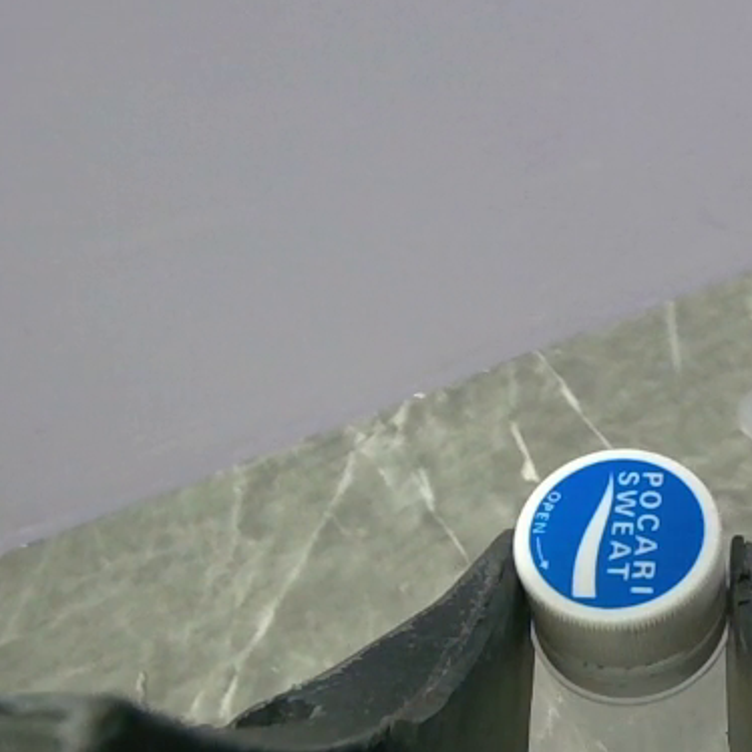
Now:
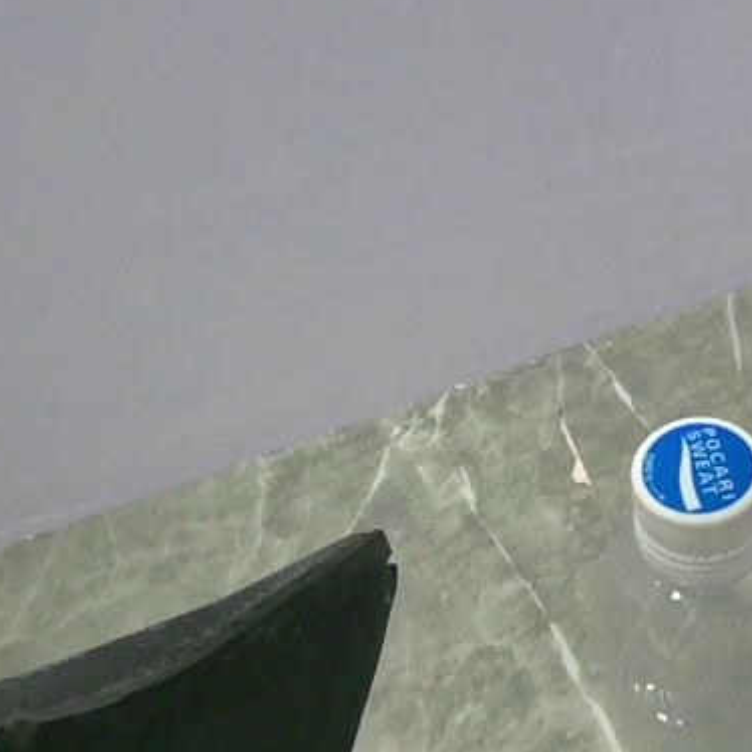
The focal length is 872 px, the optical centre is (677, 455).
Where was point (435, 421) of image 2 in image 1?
[396, 428]
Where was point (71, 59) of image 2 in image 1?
[46, 112]
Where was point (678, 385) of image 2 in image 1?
[621, 387]
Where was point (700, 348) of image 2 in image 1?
[642, 353]
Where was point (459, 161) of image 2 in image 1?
[406, 189]
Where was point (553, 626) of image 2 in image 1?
hidden
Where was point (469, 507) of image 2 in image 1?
[427, 506]
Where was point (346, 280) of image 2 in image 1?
[307, 300]
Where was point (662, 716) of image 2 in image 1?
moved
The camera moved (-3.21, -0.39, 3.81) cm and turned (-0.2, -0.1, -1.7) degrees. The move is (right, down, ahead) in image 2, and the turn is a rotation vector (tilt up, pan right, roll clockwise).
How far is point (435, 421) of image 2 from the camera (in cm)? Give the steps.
Match in image 1: (396, 428)
Lens distortion: small
With the camera's turn undone = (396, 428) rotated by (0.2, 0.1, 1.7) degrees = (399, 417)
Shift in x = 399 - 435 = -36 px
Pixels from centre = 399 - 677 = -278 px
Depth = (focal length * move right - pixels from centre * move ahead) / shift = (872 * (-3.21) - (-278) * 3.81) / (-36) = (-2799.12 - (-1059.18)) / (-36) = -1739.94 / (-36) = 48.3 cm
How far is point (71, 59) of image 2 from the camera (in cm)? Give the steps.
Match in image 1: (46, 112)
Lens distortion: too large to triangulate
Depth by eye: about 32.0 cm
